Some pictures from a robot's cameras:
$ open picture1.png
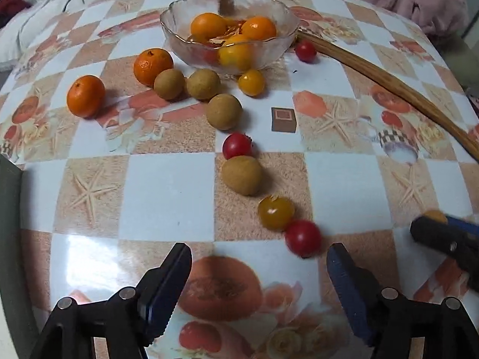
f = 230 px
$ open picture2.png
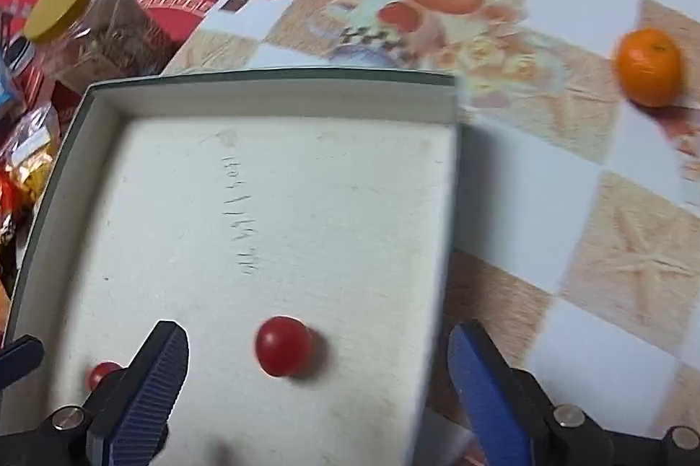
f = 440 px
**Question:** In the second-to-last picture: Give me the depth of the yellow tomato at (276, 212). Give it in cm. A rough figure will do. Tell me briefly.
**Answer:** Relative to the camera, the yellow tomato at (276, 212) sits at a depth of 13 cm.

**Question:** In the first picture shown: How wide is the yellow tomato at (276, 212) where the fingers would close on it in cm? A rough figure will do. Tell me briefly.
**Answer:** A gripper closing on the yellow tomato at (276, 212) needs an opening of about 2 cm.

